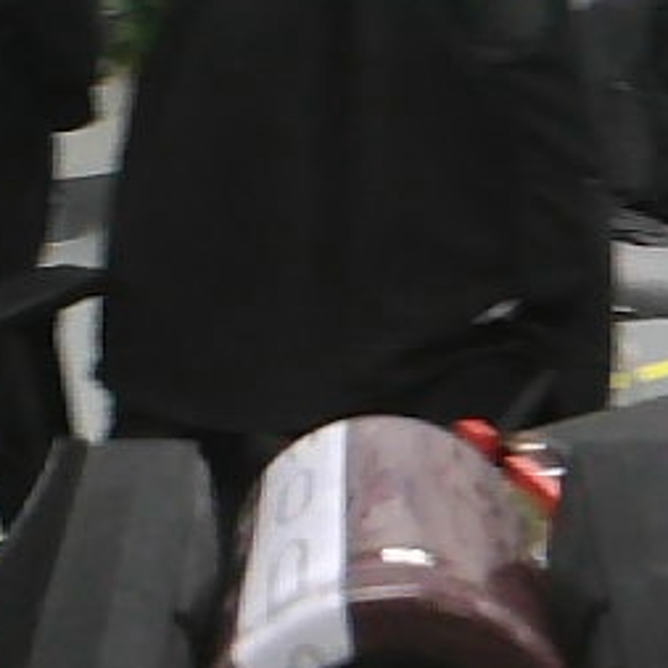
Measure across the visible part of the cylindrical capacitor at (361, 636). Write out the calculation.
Real span ≈ 2.1 cm
Edge pixels: (228, 636), (547, 636)
Span in pixels = 547 − 228 = 319 px
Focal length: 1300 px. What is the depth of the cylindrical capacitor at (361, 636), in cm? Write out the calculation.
Depth = focal length × real span ÷ span in pixels = 1300 × 2.1 ÷ 319 = 8.6 cm
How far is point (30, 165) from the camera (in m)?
1.560
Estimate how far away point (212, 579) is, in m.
0.095
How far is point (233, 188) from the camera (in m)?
1.126
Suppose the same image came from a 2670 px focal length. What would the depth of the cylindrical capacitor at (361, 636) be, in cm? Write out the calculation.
Depth = focal length × real span ÷ span in pixels = 2670 × 2.1 ÷ 319 = 17.6 cm
